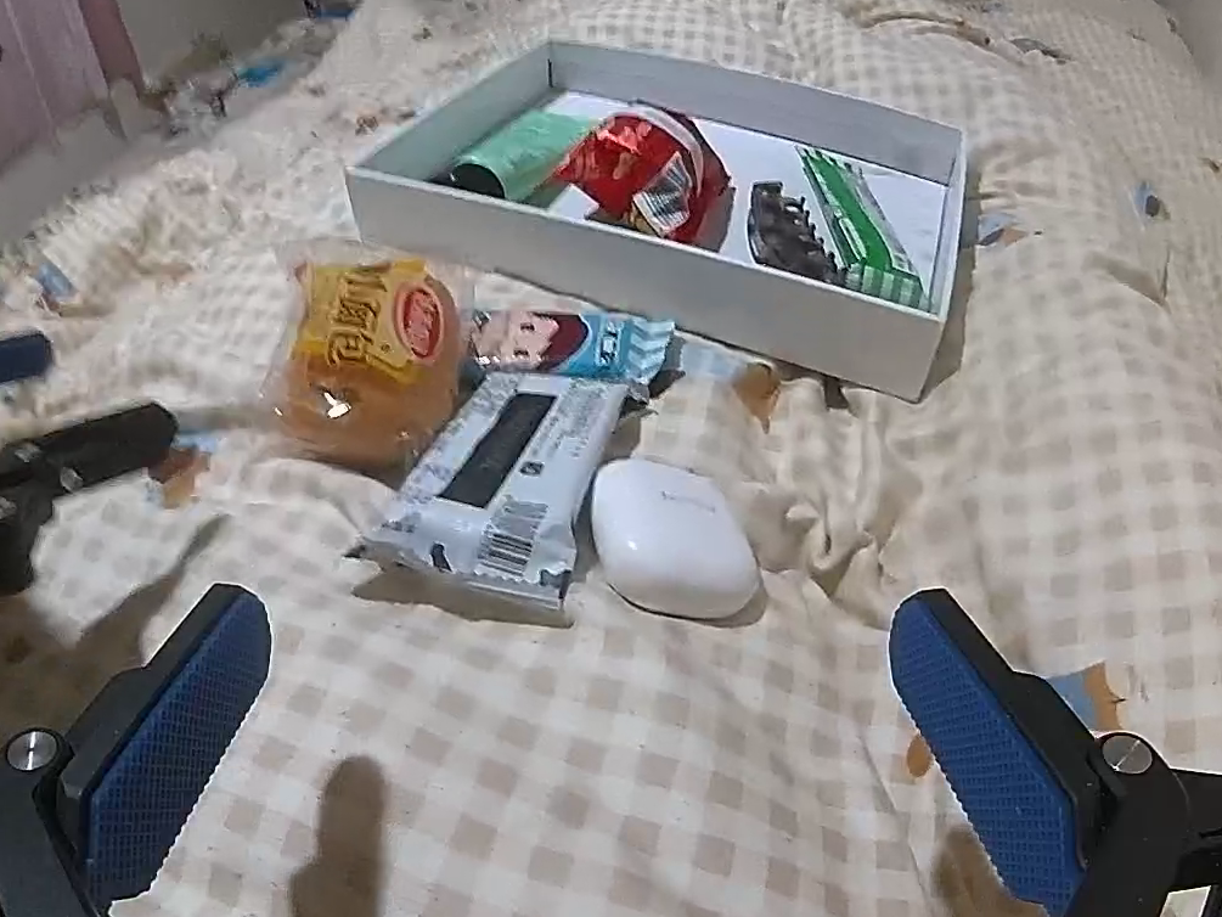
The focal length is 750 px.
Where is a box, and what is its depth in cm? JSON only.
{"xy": [655, 286], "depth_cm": 28.4}
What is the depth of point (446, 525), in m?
0.177
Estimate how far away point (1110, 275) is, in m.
0.233
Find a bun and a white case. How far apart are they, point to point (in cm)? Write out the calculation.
Bun: at (367, 372), depth ≈ 21.3 cm
White case: at (674, 535), depth ≈ 18.3 cm
Offset in the image plane ≈ 9.4 cm
Depth offset = 21.3 − 18.3 = 3.0 cm
Total distance = √(offset in the image plane² + depth offset²) = √(9.4² + 3.0²) = 9.9 cm
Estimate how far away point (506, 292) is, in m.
0.303
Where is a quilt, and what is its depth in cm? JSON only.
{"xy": [1116, 395], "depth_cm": 17.7}
